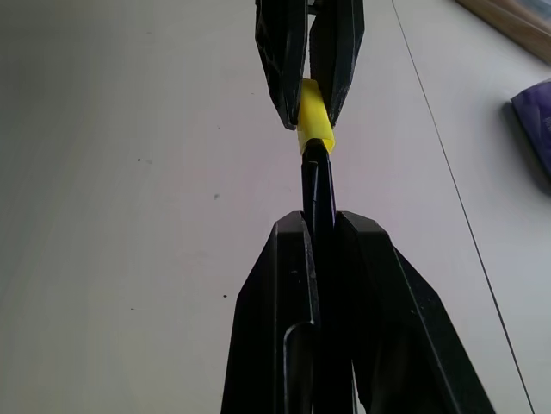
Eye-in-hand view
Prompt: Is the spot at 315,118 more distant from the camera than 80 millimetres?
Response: Yes.

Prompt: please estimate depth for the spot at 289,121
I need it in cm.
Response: Approx. 11.8 centimetres.

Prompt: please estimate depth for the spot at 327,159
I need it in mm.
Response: Approx. 98 millimetres.

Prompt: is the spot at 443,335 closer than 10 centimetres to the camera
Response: Yes.

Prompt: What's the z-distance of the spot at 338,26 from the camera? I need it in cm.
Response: Approx. 11.2 centimetres.

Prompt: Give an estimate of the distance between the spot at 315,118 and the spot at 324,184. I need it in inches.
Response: Approx. 1.1 inches.

